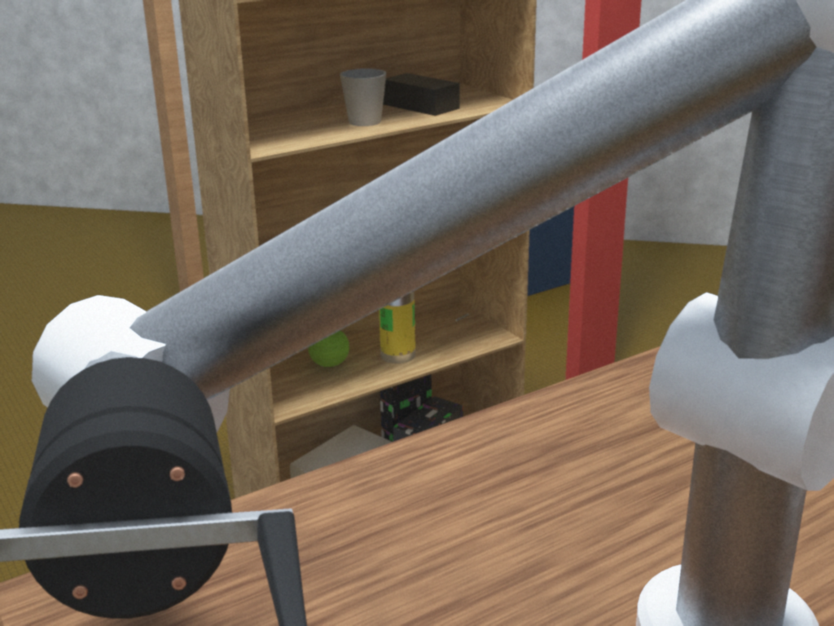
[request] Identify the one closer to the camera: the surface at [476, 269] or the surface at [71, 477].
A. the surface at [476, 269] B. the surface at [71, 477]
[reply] B
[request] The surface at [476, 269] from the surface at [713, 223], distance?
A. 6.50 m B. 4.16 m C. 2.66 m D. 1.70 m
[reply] D
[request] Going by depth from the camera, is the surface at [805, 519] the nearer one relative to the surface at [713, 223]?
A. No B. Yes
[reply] B
